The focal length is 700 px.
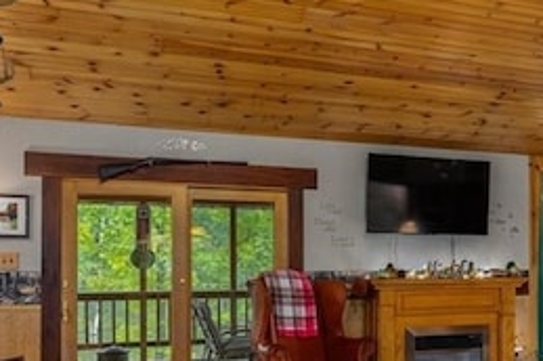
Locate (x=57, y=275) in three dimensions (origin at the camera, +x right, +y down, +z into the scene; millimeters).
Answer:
(-1520, 720, 5507)

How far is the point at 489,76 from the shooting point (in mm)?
5156

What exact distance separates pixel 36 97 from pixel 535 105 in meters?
3.72

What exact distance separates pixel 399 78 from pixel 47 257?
2872 mm

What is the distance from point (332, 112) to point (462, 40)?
1.23 metres

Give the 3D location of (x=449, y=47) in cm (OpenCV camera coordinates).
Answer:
(122, -91, 479)

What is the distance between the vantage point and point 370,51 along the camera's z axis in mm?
4821

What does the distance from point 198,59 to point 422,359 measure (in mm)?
2803

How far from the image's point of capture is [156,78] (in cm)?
510

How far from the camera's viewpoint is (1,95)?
17.4ft

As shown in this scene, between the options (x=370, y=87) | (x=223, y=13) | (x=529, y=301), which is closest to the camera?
(x=223, y=13)

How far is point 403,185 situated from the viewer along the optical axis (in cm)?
593

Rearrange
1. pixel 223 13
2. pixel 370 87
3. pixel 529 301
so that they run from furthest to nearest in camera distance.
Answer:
pixel 529 301
pixel 370 87
pixel 223 13

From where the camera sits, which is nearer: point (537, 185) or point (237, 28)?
point (237, 28)

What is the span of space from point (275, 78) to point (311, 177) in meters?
1.08

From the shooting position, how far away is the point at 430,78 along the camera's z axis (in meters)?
5.15

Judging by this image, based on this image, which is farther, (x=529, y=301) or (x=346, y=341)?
(x=529, y=301)

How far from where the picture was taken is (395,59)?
493 centimetres

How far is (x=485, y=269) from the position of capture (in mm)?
6166

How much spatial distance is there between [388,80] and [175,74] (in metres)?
1.48

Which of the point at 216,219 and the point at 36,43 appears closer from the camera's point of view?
the point at 36,43

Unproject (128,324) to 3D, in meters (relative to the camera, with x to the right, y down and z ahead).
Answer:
(-1.07, 1.12, 5.65)

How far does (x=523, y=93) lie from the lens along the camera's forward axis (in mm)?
5385
